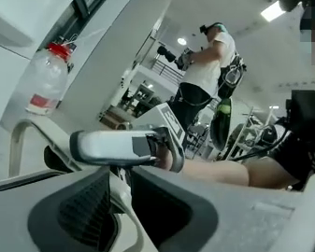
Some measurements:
Q1. Which is further into the scene, the spot at pixel 55,97 or the spot at pixel 223,1?
Options: the spot at pixel 55,97 | the spot at pixel 223,1
A1. the spot at pixel 223,1

Q2. Which is further into the scene, the spot at pixel 52,52 or the thin rim wall located at 31,134?
Options: the spot at pixel 52,52 | the thin rim wall located at 31,134
A2. the thin rim wall located at 31,134

Q3. Which is further into the scene, the spot at pixel 48,28 or the spot at pixel 233,30?
Options: the spot at pixel 48,28 | the spot at pixel 233,30
A3. the spot at pixel 233,30

